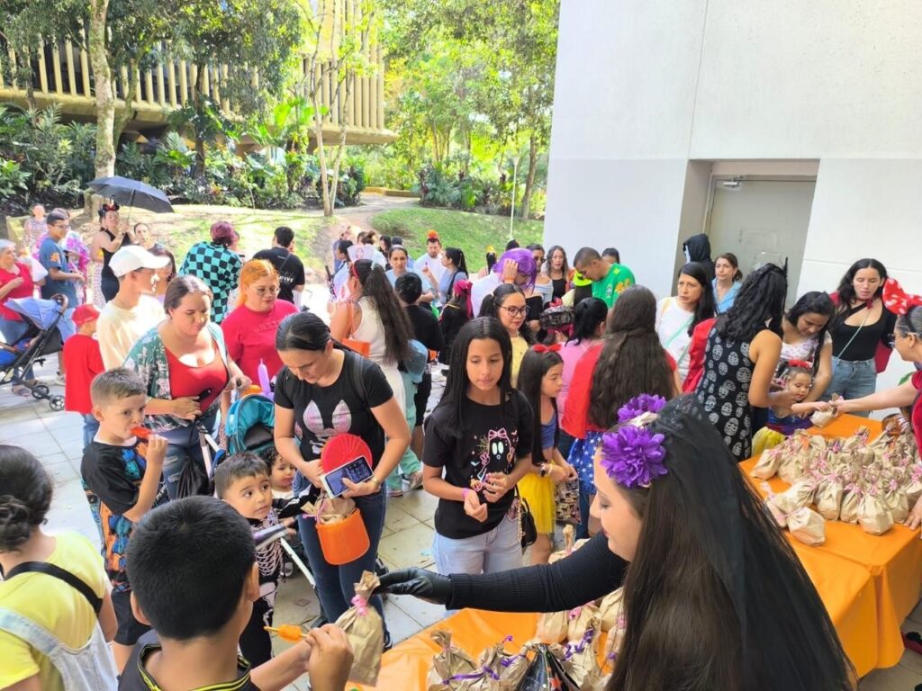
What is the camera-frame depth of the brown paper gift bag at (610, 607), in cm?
196.5
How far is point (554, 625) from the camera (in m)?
1.97
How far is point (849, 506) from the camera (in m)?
2.77
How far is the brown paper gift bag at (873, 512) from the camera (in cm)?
268.0
